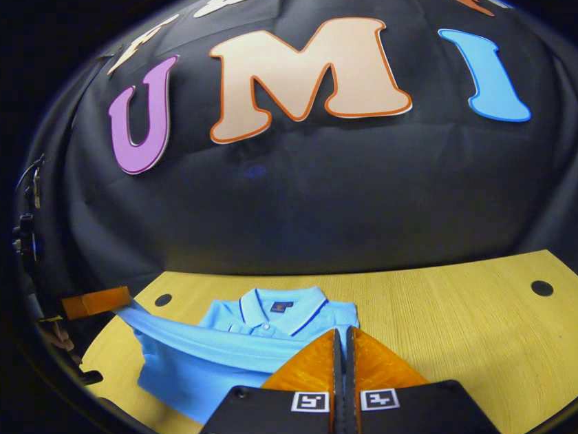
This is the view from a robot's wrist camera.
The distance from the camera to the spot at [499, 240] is thirty-two centimetres.
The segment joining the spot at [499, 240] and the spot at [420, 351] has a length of thirty-six centimetres.
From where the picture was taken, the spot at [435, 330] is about twenty-one centimetres away.
